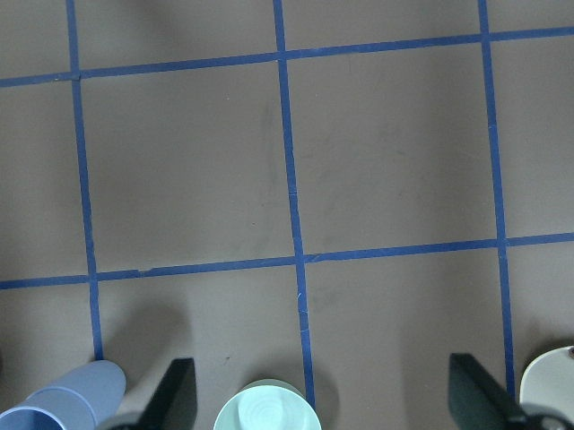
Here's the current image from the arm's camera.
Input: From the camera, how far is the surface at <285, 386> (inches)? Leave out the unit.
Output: 18.2
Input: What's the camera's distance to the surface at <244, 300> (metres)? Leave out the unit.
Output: 0.490
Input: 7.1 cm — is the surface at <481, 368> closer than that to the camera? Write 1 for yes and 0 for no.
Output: 0
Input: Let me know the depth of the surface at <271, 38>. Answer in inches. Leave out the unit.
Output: 19.0
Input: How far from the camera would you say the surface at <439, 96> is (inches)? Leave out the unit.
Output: 18.9
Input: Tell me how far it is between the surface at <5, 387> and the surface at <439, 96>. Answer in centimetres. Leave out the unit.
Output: 61.9
